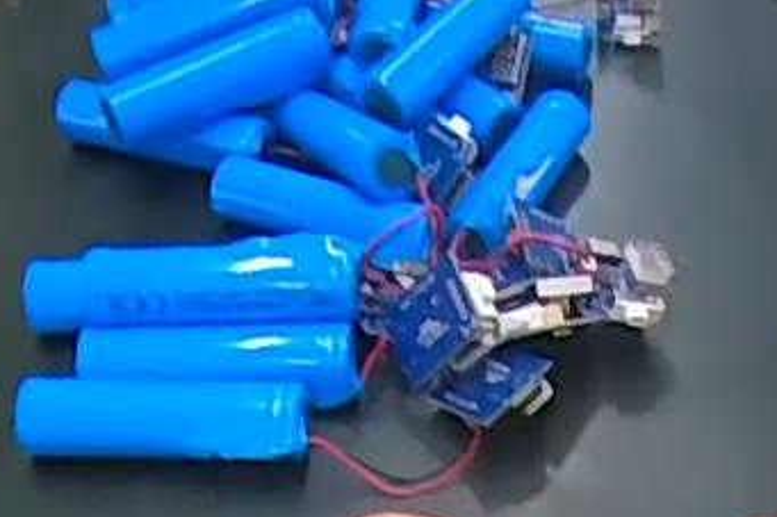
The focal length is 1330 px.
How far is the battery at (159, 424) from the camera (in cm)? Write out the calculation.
Opposite edges: (12, 416), (308, 422)
True size: about 6.9 cm
Size in pixels = sqrt((308 - 12)^2 + (422 - 416)^2) = 296 px
Distance = focal length * true size / size in pixels = 1330 * 6.9 / 296 = 31.0 cm
